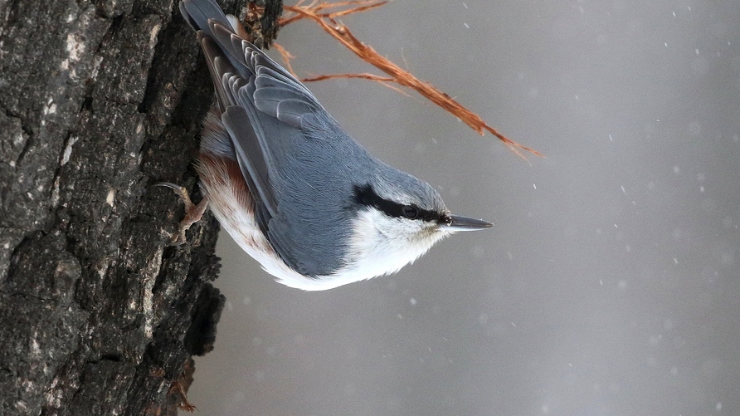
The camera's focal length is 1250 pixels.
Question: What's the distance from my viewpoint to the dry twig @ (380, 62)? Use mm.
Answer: 403

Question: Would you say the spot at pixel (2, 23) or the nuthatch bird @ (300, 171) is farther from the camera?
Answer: nuthatch bird @ (300, 171)

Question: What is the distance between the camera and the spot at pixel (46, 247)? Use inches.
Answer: 13.4

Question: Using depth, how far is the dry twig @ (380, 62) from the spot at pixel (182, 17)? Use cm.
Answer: 6.8

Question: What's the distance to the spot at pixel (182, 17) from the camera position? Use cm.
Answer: 36.7

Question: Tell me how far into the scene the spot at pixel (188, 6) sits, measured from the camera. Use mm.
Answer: 366

